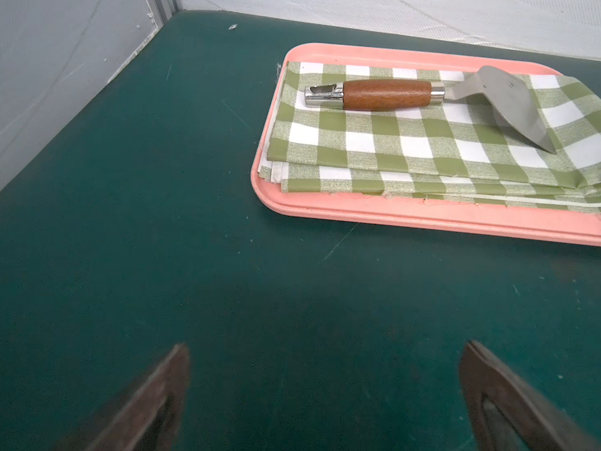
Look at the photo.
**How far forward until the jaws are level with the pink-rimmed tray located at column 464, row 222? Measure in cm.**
Roughly 10.5 centimetres.

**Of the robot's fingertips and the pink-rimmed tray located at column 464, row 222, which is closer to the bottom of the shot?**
The robot's fingertips are closer to the bottom edge than the pink-rimmed tray located at column 464, row 222.

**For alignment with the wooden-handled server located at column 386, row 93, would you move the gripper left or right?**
The wooden-handled server located at column 386, row 93? right.

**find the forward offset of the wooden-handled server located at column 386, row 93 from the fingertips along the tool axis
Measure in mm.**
Approx. 189 millimetres.

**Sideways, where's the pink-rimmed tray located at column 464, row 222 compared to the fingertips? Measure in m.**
About 0.099 metres to the right.

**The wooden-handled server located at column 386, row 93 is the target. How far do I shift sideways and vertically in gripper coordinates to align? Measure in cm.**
Shift 5.4 centimetres to the right and 6.5 centimetres up.

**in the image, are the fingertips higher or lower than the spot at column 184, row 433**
The fingertips are higher in the image.

